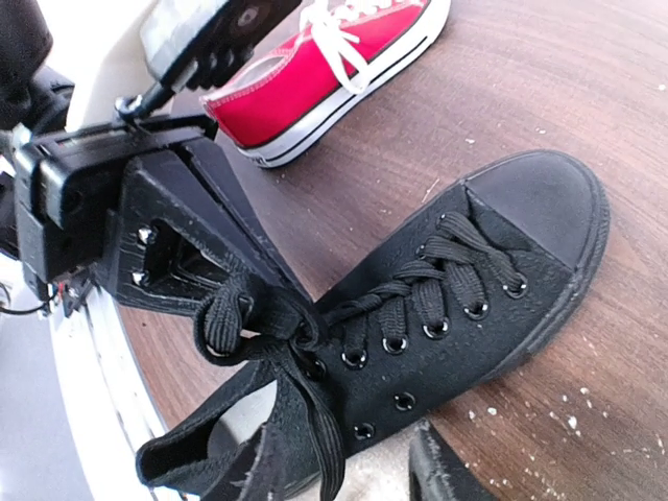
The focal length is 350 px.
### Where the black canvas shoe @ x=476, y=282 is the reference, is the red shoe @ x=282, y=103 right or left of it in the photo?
Left.

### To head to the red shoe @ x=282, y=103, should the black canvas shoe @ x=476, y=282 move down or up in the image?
Up.

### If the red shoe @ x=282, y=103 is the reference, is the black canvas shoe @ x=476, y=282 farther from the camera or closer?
Closer.

